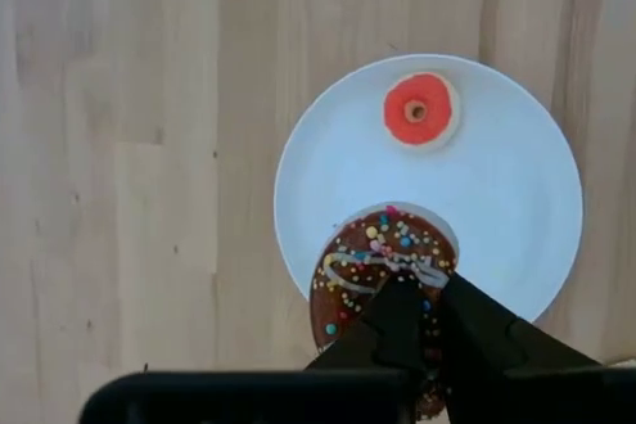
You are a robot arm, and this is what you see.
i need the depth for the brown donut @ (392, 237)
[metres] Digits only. 0.100
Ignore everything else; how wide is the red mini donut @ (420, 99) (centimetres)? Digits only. 4.5
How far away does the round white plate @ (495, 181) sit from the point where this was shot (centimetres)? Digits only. 27.0
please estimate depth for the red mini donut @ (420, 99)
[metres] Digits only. 0.256
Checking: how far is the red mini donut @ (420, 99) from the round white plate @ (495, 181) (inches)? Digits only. 2.8
